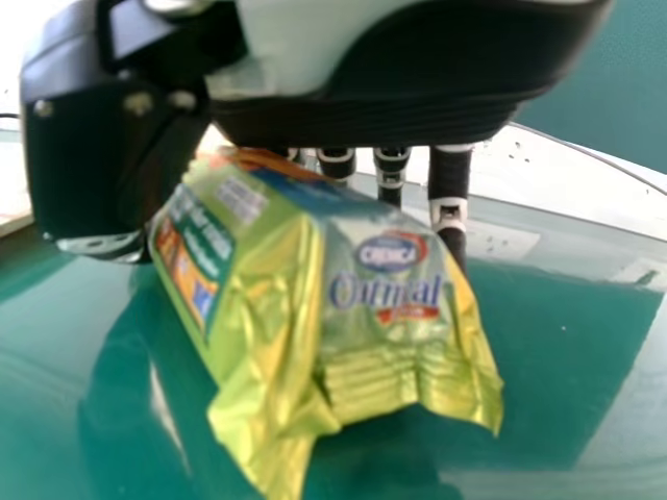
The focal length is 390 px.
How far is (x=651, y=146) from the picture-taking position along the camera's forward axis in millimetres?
511

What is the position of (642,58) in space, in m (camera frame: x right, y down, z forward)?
(0.448, -0.299, 0.472)

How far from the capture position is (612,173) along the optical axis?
49.0 cm

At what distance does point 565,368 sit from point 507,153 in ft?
1.352

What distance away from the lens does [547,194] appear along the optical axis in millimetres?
472

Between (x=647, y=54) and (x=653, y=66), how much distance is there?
0.068 ft

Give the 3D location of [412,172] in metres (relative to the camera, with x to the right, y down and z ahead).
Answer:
(0.069, -0.095, 0.473)

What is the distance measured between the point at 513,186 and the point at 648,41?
0.362 metres

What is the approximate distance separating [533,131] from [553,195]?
0.099 meters

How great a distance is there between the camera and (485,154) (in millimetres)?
481

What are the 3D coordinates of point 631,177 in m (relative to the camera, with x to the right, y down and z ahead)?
(0.403, -0.106, 0.489)

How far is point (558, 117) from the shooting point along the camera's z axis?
520mm

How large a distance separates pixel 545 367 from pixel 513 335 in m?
0.022

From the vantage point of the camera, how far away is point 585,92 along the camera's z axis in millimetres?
503

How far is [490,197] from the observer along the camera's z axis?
1.564ft

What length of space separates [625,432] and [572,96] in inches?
21.78

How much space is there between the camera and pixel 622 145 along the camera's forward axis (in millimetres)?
519

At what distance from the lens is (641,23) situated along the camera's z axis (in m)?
0.454
